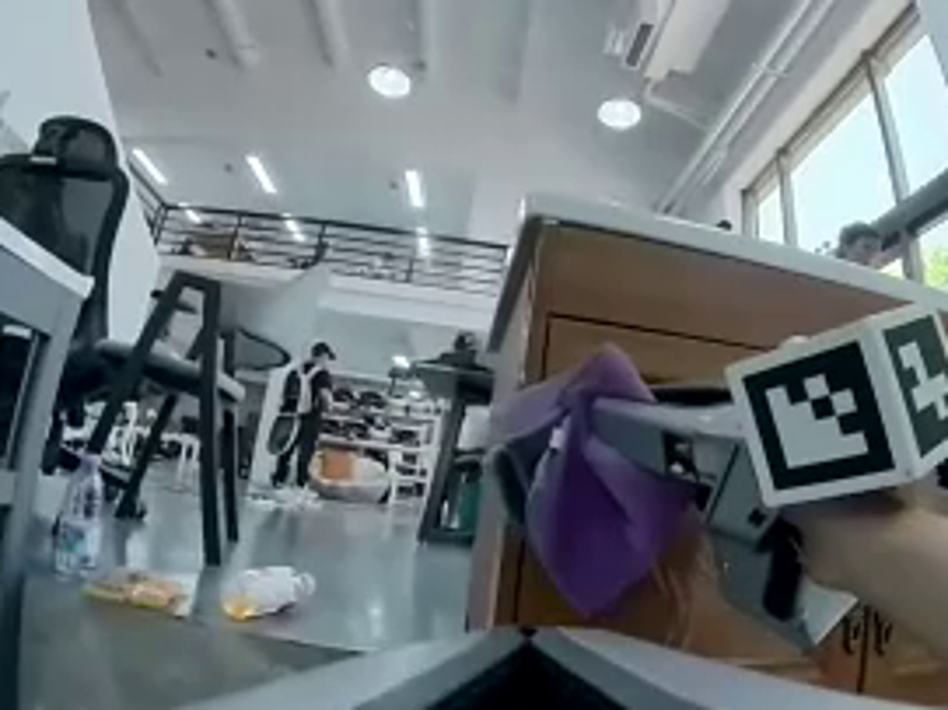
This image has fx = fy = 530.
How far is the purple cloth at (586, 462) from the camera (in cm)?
34.6
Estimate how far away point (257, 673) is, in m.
0.564
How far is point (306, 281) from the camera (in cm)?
129.7
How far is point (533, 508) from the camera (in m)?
0.322
